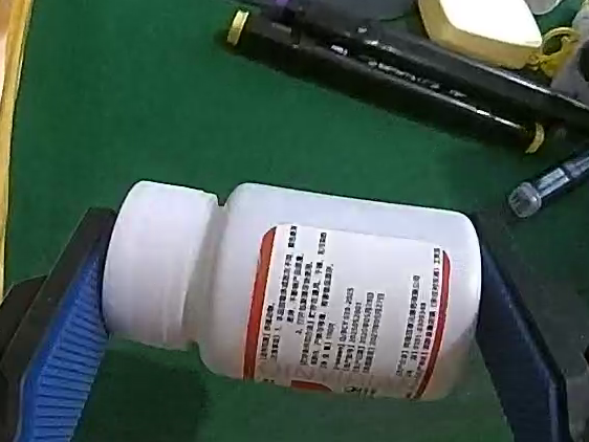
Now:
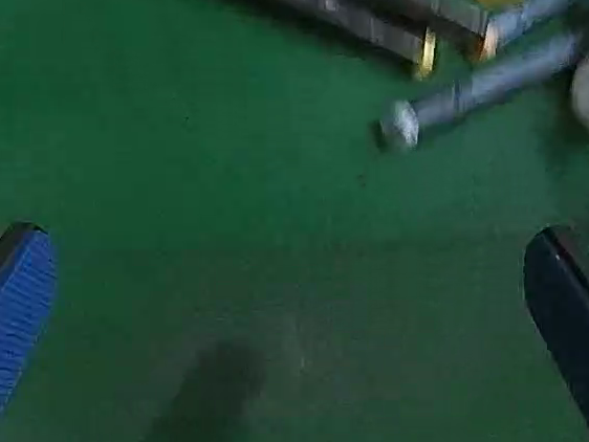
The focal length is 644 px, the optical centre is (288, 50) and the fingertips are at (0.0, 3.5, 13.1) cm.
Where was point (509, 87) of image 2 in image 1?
out of view
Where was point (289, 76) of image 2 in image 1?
[430, 164]
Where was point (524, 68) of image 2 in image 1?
out of view
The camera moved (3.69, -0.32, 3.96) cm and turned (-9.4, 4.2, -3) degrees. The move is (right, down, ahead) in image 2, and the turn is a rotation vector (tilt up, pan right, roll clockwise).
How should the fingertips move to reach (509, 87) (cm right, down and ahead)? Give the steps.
Same point in image 1: out of view, so can't triangulate
Depth ≈ 24.8 cm
Right of the camera ≈ 8.9 cm
Down from the camera ≈ 1.5 cm
Offset = (right, down, depth) - fingertips = (8.9, 1.5, 24.8) - (0.0, 3.5, 13.1) = (8.9, -2.0, 11.7) cm
Would the fingertips close on that exact spot? no
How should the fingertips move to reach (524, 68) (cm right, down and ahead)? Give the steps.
Same point in image 1: out of view, so can't triangulate
Depth ≈ 25.1 cm
Right of the camera ≈ 9.6 cm
Down from the camera ≈ 0.7 cm
Offset = (right, down, depth) - fingertips = (9.6, 0.7, 25.1) - (0.0, 3.5, 13.1) = (9.6, -2.8, 12.0) cm
Would the fingertips close on that exact spot? no
